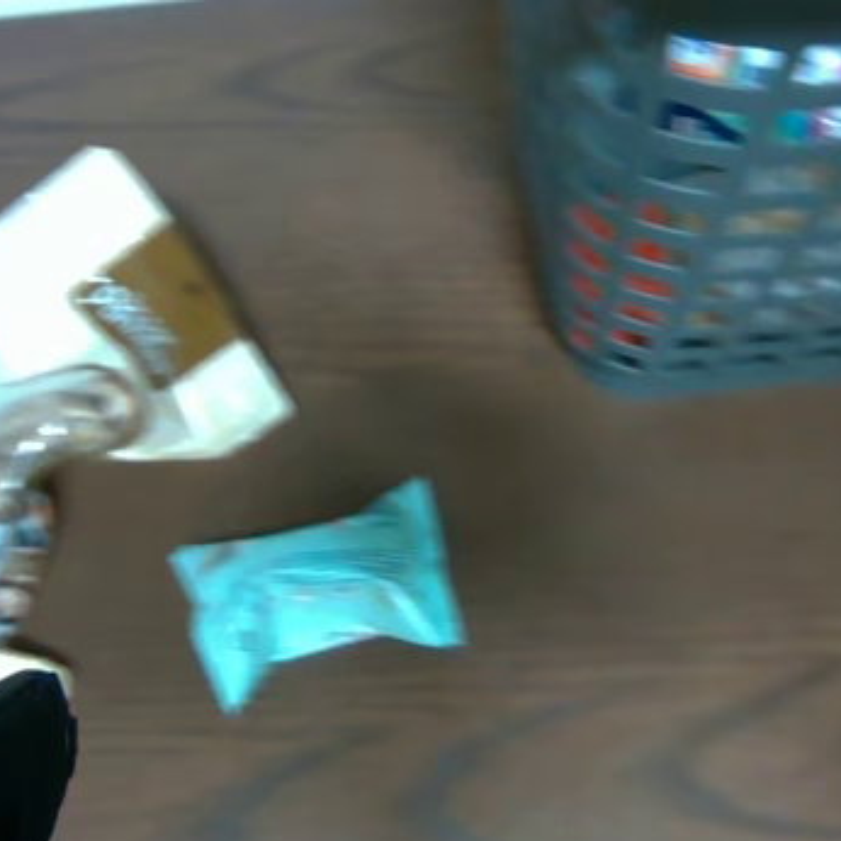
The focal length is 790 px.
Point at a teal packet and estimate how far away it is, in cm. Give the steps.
Pixel: (305, 591)
Edges: (193, 634), (445, 559)
Apparent span = √((445 − 193)² + (634 − 559)²) = 263 px
Real span ≈ 11.7 cm
Depth = focal length × real span ÷ apparent span = 790 × 11.7 ÷ 263 = 35.1 cm
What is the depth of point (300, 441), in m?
0.420
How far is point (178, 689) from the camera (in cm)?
36.5
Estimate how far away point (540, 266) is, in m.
0.458
